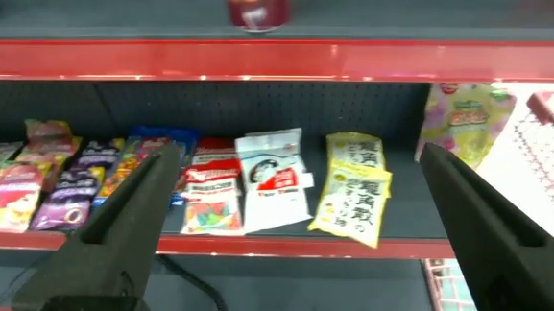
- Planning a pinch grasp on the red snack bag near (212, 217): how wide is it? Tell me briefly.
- About 11.4 cm, judging by the image.
